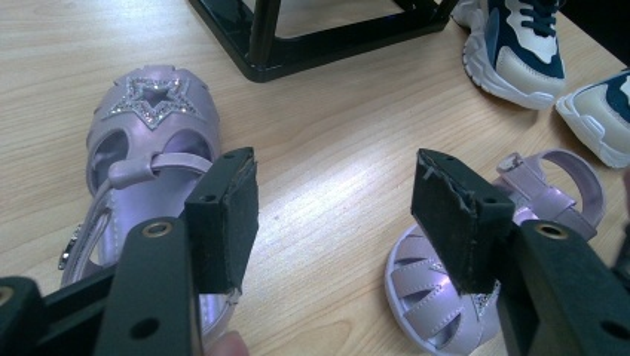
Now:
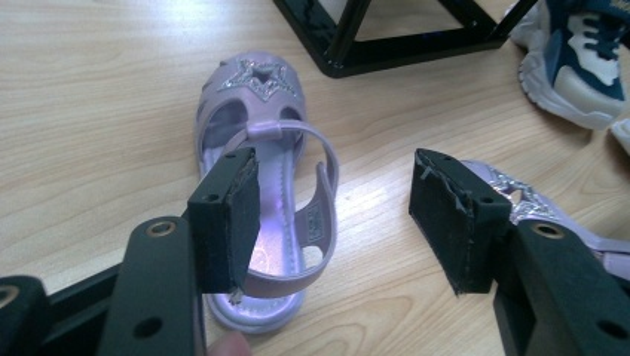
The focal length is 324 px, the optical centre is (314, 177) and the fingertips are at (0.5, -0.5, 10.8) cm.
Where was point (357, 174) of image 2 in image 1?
[287, 189]
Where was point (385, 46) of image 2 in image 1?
[318, 41]
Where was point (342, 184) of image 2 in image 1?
[270, 203]
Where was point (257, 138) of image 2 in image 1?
[124, 184]
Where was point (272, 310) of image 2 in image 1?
out of view
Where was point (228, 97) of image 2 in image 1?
[111, 127]
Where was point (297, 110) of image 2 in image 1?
[199, 132]
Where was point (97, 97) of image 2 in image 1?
out of view
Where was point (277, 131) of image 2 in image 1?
[146, 173]
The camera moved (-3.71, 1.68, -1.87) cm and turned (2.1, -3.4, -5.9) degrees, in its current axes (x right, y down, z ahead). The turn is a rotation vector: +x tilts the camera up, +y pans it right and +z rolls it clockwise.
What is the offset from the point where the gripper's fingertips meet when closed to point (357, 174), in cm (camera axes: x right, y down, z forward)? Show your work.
Match in image 1: (287, 189)
Lens distortion: small
Without the rotation = (287, 189) rotated by (-2.1, 3.4, 5.9) degrees = (305, 199)
Disparity in x = 305 − 357 = -52 px
Pixels from centre = 305 − 314 = -9 px
Depth = (focal length × move right − pixels from centre × move ahead) ÷ disparity = (324 × (-3.71) − (-9) × (-1.87)) ÷ (-52) = (-1202.04 − 16.83) ÷ (-52) = -1218.87 ÷ (-52) = 23.4 cm
Right of the camera = (x − centre x) × depth ÷ focal length = (357 − 314) × 23.4 ÷ 324 = 3.1 cm
Down from the camera = (y − centre y) × depth ÷ focal length = (174 − 177) × 23.4 ÷ 324 = -0.2 cm
From the fingertips = (right, down, depth) − fingertips = (3.1, -0.2, 23.4) − (0.5, -0.5, 10.8) = (2.6, 0.3, 12.6) cm
Would the fingertips close on that exact spot? no
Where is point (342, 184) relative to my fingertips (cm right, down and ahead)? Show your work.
Match in image 1: (270, 203)
Lens distortion: small
Without the rotation = (270, 203) rotated by (-2.1, 3.4, 5.9) degrees = (286, 211)
Disparity in x = 286 − 342 = -56 px
Pixels from centre = 286 − 314 = -28 px
Depth = (focal length × move right − pixels from centre × move ahead) ÷ disparity = (324 × (-3.71) − (-28) × (-1.87)) ÷ (-56) = (-1202.04 − 52.36) ÷ (-56) = -1254.4 ÷ (-56) = 22.4 cm
Right of the camera = (x − centre x) × depth ÷ focal length = (342 − 314) × 22.4 ÷ 324 = 1.9 cm
Down from the camera = (y − centre y) × depth ÷ focal length = (184 − 177) × 22.4 ÷ 324 = 0.5 cm
From the fingertips = (right, down, depth) − fingertips = (1.9, 0.5, 22.4) − (0.5, -0.5, 10.8) = (1.4, 1.0, 11.6) cm
Would the fingertips close on that exact spot? no
